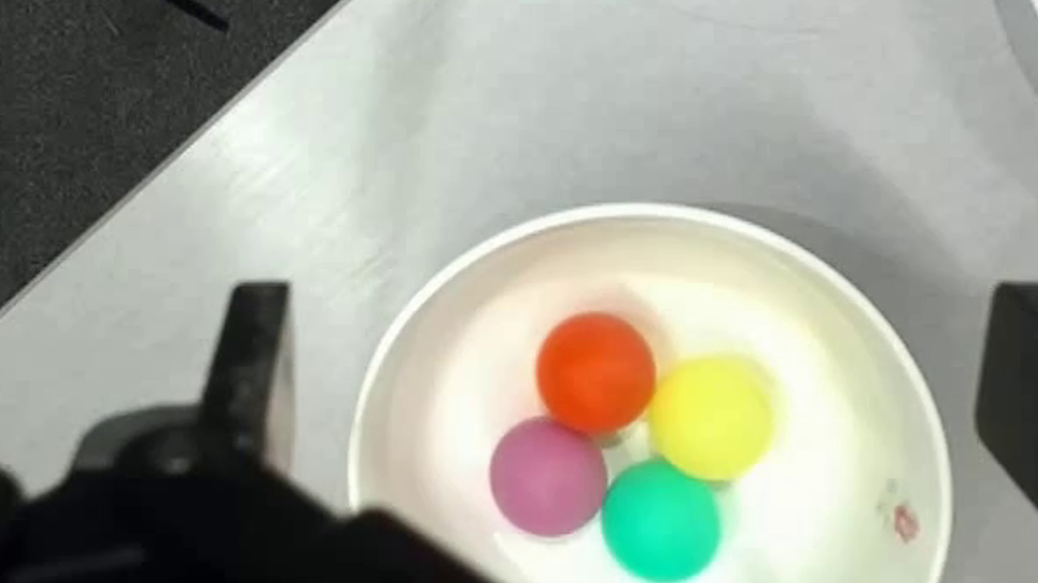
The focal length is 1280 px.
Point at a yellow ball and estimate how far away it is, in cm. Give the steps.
Position in the image: (707, 407)
Opposite edges: (648, 417), (771, 417)
Apparent size = 771 - 648 = 123 px
True size: about 3.9 cm
Depth = focal length * true size / apparent size = 1280 * 3.9 / 123 = 40.6 cm
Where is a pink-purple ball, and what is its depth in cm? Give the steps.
Position in the image: (545, 477)
Opposite edges: (494, 455), (600, 504)
Apparent size = sqrt((600 - 494)^2 + (504 - 455)^2) = 117 px
True size: about 3.8 cm
Depth = focal length * true size / apparent size = 1280 * 3.8 / 117 = 41.6 cm
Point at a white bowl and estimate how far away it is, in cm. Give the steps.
Position in the image: (839, 508)
Opposite edges: (353, 426), (928, 397)
Apparent size = sqrt((928 - 353)^2 + (426 - 397)^2) = 576 px
True size: about 17.8 cm
Depth = focal length * true size / apparent size = 1280 * 17.8 / 576 = 39.6 cm
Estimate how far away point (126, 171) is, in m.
1.29
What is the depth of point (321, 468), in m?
0.48
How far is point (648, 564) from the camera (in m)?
0.41
